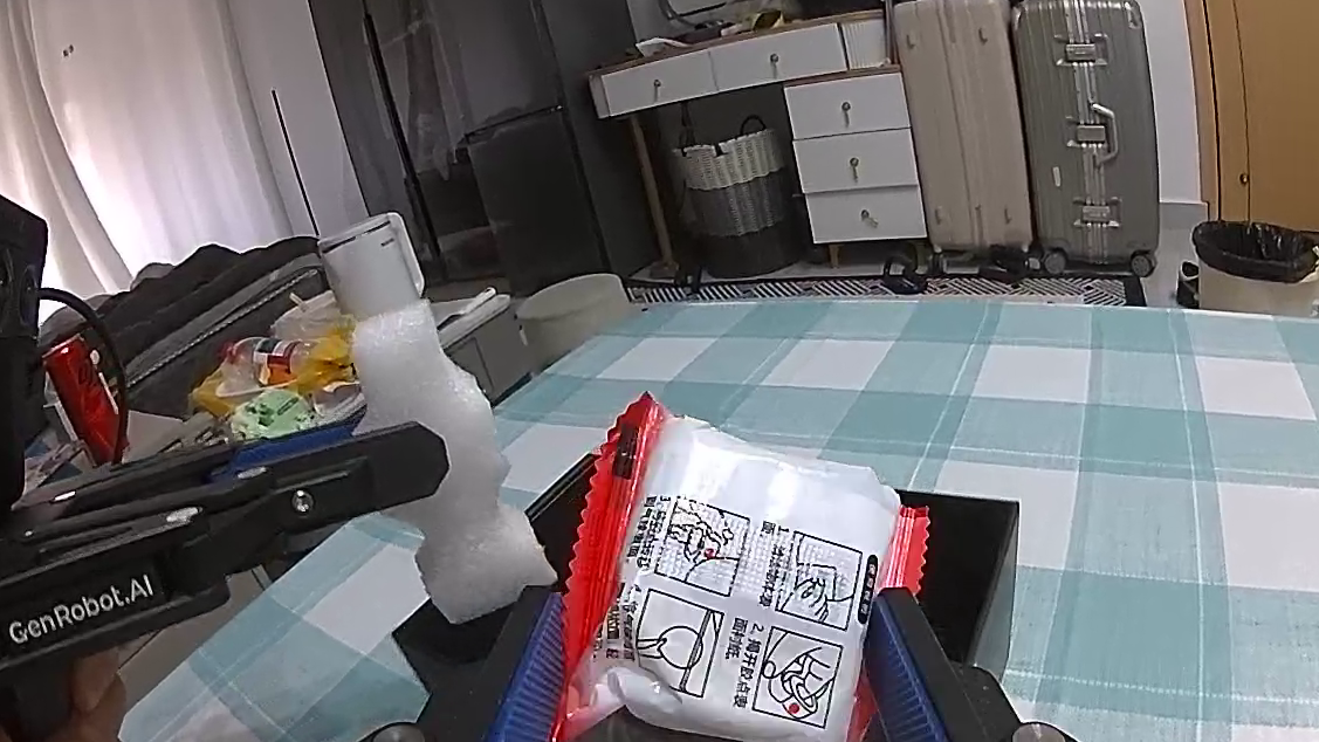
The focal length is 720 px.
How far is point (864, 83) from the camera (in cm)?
172.5
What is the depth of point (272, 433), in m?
0.829
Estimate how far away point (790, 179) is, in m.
2.102
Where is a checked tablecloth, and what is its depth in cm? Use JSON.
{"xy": [1208, 462], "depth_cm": 31.0}
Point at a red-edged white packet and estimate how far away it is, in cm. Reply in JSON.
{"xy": [742, 602], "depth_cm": 11.1}
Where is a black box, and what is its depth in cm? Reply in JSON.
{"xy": [963, 555], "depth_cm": 21.8}
